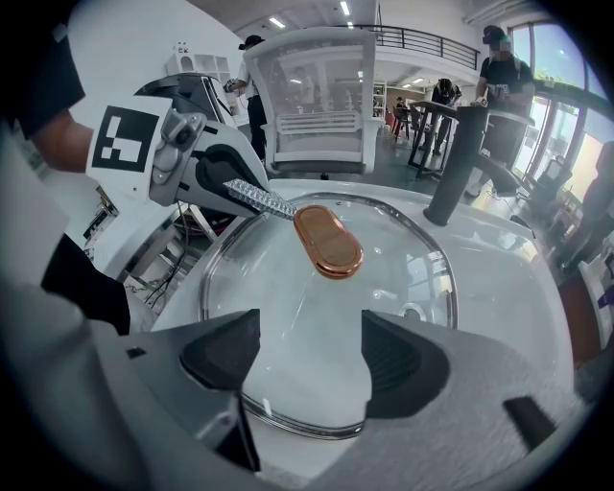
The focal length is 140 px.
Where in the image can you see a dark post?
[459,162]

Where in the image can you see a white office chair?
[316, 105]

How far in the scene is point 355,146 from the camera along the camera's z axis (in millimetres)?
522

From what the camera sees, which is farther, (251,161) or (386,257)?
(386,257)

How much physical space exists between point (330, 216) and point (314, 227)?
0.02 meters

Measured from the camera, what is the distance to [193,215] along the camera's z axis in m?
0.49

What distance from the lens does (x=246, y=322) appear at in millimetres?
70

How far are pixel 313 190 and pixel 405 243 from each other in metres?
0.19

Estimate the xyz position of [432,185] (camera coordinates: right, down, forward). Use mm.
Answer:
(1290, -574, 1210)

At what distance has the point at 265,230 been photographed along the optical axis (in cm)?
22.2

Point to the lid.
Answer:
(287, 297)

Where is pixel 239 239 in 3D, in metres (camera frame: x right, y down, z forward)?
(-0.111, 0.000, 0.207)

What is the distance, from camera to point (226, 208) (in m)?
0.16

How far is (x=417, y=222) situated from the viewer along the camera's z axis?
0.21 meters

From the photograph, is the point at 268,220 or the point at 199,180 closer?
the point at 199,180

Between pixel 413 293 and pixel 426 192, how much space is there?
4.969ft

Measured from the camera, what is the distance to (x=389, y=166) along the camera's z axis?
5.133 ft

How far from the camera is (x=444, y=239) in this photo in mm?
180

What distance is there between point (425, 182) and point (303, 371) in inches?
72.85

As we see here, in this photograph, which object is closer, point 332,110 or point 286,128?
point 332,110
